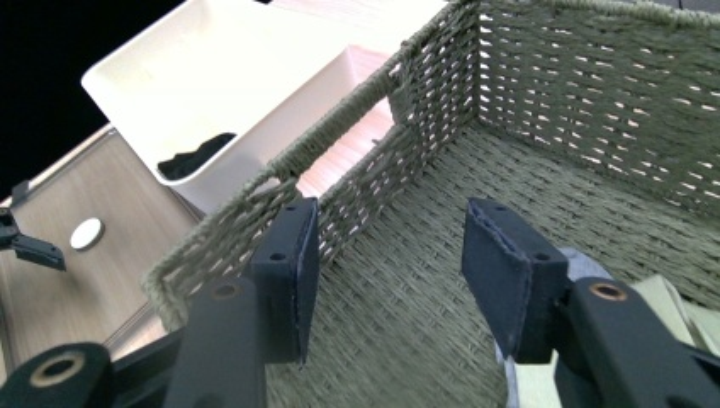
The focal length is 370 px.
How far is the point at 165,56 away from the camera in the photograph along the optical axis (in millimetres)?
470

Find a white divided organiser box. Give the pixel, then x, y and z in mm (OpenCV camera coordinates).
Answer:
[230, 77], at (-164, -159, 468)

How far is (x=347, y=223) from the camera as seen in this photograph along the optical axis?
262 millimetres

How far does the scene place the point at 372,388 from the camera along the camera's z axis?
0.223 m

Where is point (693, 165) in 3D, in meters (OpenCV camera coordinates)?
(0.193, -0.021, 0.211)

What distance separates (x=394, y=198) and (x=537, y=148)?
4.59 inches

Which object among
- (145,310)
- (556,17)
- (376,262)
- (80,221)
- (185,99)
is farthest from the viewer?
(185,99)

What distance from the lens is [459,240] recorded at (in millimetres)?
260

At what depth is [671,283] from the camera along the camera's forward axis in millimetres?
210

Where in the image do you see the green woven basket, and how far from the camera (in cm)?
(595, 102), 22.9 cm

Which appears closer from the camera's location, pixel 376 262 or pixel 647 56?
pixel 647 56

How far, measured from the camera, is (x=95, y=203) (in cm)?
41.2

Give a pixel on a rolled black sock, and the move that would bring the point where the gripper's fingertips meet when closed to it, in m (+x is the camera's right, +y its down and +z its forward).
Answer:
(197, 155), offset (-0.139, -0.045, 0.185)

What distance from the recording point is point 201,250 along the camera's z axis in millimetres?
186

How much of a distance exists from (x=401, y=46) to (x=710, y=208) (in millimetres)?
210

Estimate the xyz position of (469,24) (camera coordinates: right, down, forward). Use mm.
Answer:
(74, -119, 245)

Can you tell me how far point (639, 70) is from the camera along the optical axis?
0.647 ft

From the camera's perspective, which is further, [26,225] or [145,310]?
[26,225]

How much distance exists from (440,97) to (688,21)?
13.5cm

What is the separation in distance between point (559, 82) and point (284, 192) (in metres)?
0.189
